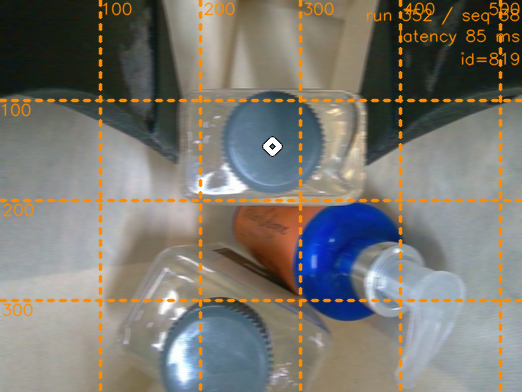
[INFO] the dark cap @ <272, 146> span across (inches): 1
